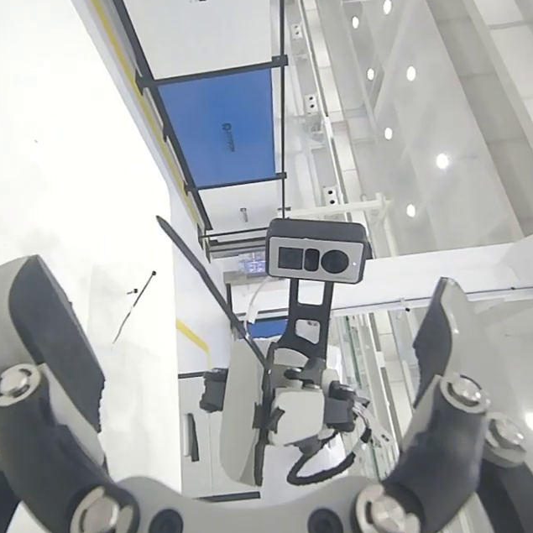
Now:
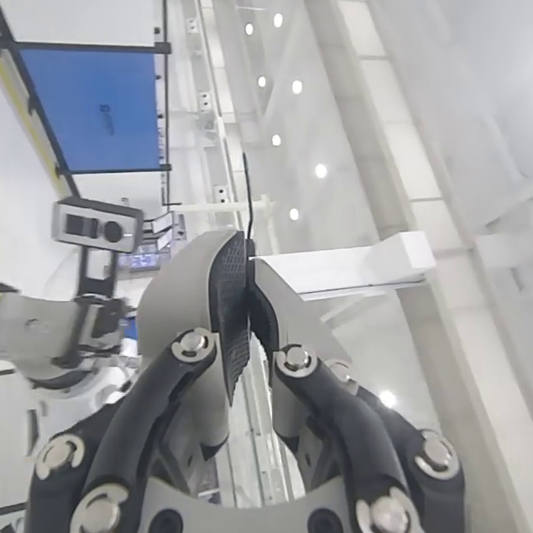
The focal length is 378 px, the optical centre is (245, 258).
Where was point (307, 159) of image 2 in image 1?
[425, 149]
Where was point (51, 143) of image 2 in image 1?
[181, 165]
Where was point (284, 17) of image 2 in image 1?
[393, 1]
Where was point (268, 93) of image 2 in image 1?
[378, 85]
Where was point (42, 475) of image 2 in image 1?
on the gripper
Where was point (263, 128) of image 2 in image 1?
[373, 123]
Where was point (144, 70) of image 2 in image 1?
[261, 84]
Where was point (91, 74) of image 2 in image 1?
[214, 97]
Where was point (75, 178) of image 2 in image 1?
[201, 194]
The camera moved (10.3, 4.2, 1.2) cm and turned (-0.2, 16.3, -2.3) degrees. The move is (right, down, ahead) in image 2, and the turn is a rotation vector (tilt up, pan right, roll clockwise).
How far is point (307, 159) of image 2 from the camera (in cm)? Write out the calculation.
Same point in image 1: (425, 149)
Lens distortion: small
With the camera's turn undone = (425, 149) rotated by (0.2, -16.3, 2.3) degrees = (310, 162)
Shift in x = 310 - 307 = 3 px, too small to triangulate
Estimated depth: about 465.8 cm
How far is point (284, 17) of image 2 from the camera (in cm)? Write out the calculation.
Same point in image 1: (393, 1)
Lens distortion: small
With the camera's turn undone = (393, 1) rotated by (0.2, -16.3, 2.3) degrees = (288, 20)
Shift in x = 288 - 284 = 4 px, too small to triangulate
Estimated depth: about 478.1 cm
